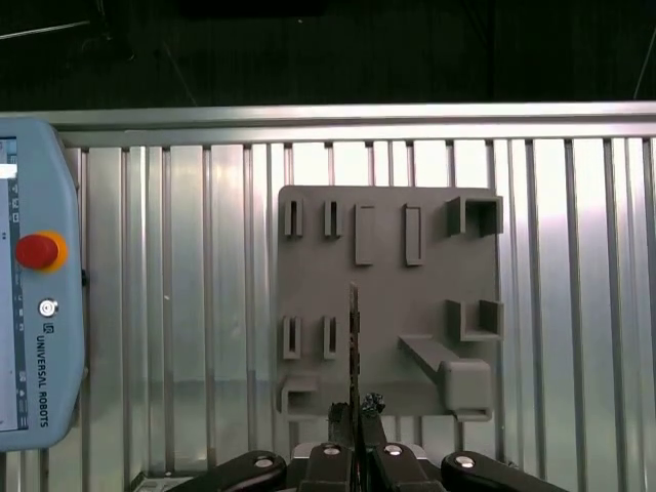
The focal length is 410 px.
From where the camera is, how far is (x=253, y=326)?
389 mm

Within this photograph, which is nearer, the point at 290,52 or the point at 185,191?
the point at 185,191

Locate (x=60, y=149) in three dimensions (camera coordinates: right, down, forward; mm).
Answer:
(-242, -93, 367)

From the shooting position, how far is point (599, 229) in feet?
1.30

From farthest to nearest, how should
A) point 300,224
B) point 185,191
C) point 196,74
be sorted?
point 196,74
point 185,191
point 300,224

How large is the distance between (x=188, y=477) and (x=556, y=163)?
46.4cm

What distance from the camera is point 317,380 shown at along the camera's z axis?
368 mm

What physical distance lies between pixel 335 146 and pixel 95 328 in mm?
290

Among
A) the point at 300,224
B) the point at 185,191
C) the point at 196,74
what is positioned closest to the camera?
the point at 300,224

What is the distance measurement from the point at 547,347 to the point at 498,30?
1190mm

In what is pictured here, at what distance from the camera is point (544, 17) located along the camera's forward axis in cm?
124.7

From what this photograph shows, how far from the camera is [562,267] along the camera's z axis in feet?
1.30

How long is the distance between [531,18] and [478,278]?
1.24 m

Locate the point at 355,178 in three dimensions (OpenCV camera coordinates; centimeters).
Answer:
(2.8, -7.1, 39.6)

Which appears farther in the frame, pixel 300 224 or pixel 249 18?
pixel 249 18

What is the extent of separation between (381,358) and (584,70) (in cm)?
131.4

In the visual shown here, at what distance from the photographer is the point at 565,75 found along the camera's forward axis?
1.24 meters

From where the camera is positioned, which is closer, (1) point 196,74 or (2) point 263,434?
(2) point 263,434

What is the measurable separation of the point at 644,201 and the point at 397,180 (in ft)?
0.81

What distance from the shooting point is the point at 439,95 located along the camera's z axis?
3.963ft

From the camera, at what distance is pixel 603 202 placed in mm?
399

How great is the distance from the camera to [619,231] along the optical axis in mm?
398

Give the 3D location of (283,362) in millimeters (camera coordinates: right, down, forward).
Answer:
(-41, 105, 383)
